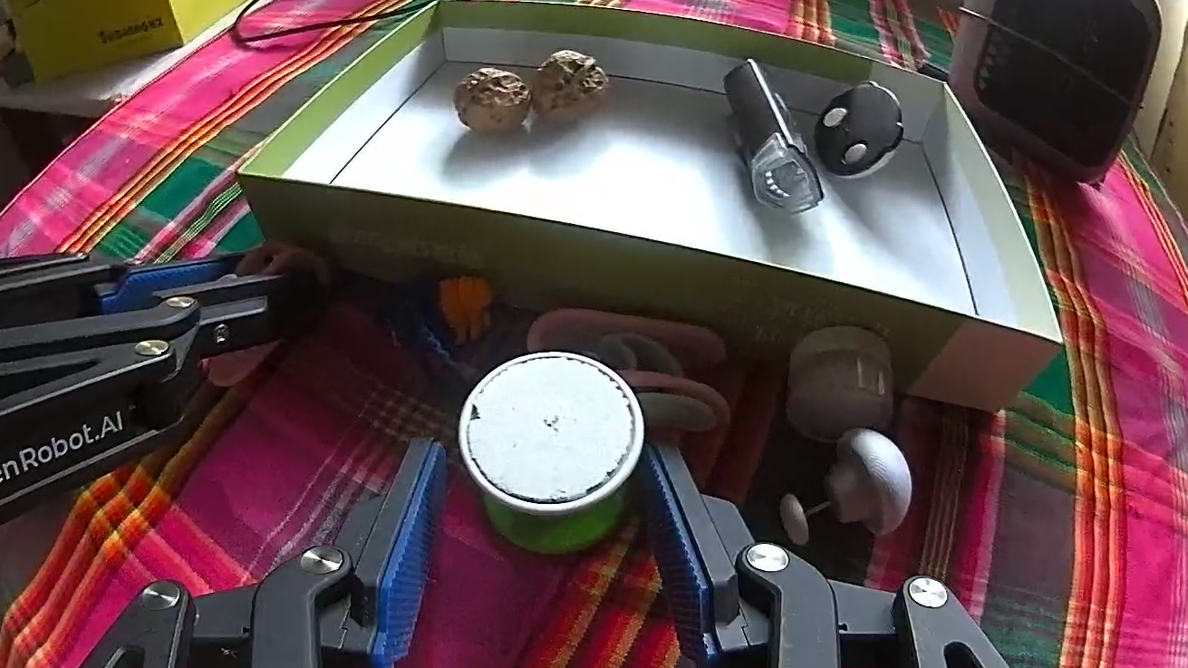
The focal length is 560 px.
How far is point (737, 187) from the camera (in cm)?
18.7
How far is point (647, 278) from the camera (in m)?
0.129
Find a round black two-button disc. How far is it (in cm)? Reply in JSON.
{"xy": [860, 128], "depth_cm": 17.8}
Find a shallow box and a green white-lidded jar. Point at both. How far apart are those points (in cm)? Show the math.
Shallow box: at (633, 209), depth ≈ 18.1 cm
Green white-lidded jar: at (553, 430), depth ≈ 10.0 cm
Difference in the image plane ≈ 6.3 cm
Depth difference = 18.1 − 10.0 = 8.1 cm
Distance = √(difference in the image plane² + depth difference²) = √(6.3² + 8.1²) = 10.3 cm
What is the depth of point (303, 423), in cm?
13.8
